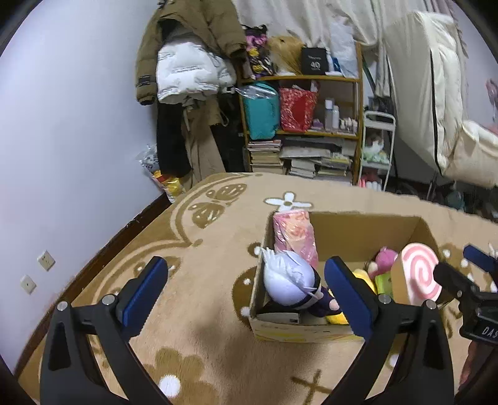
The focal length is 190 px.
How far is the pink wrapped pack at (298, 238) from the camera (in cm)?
23.9
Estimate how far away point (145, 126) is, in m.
1.042
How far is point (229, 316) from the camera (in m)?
0.242
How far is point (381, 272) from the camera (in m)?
0.221
